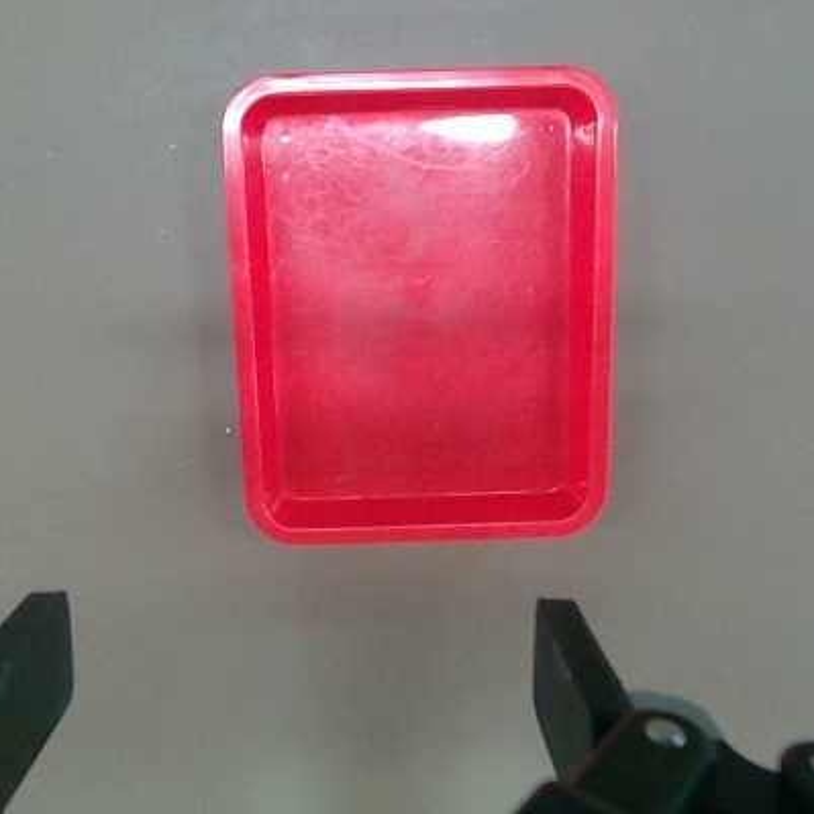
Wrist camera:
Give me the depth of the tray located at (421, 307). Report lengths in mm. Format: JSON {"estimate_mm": 578}
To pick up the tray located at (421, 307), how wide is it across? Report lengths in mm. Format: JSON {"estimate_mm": 266}
